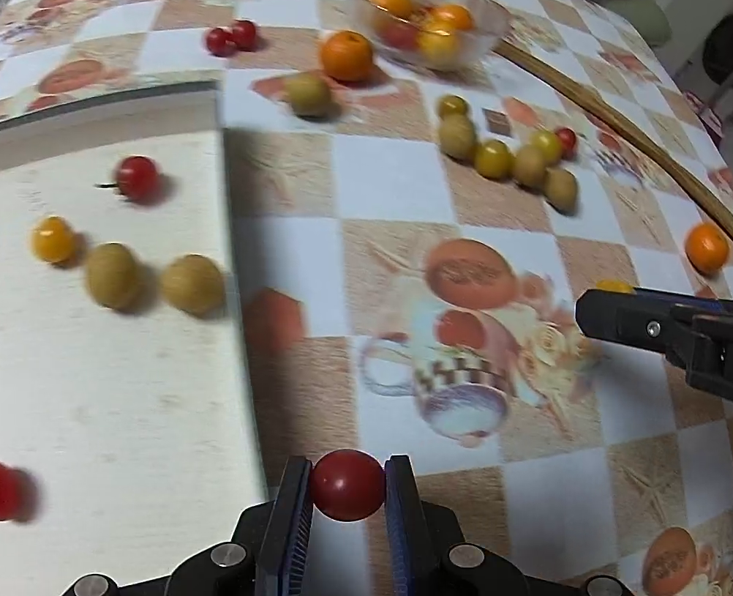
Point (110, 176) vs the red cherry tomato near (347, 485): is the first one farther from the camera? yes
Is point (654, 218) located more distant from the camera compared to point (332, 557)? yes
Which object lies further away from the lens, point (523, 505) or the white tray near (67, 410)? Farther: point (523, 505)
